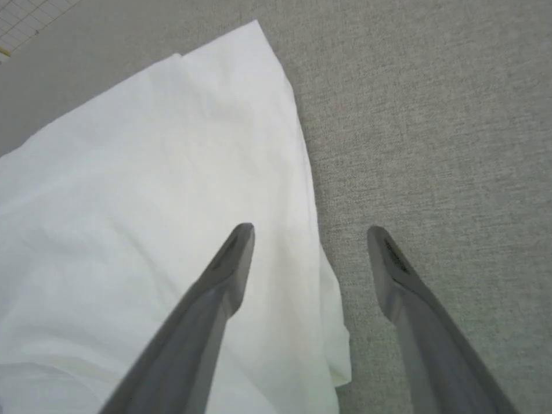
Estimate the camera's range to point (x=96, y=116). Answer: 21.0 centimeters
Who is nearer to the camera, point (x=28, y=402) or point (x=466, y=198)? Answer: Point (x=466, y=198)
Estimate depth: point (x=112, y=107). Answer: 20.5 centimeters
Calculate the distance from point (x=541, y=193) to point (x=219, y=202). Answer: 15.0 centimeters
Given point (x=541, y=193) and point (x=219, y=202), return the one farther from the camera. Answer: Point (x=219, y=202)
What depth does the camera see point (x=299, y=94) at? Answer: 16.6 centimeters
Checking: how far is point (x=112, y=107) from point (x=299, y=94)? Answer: 13.3 centimeters
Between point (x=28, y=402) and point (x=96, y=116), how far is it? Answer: 19.5 centimeters
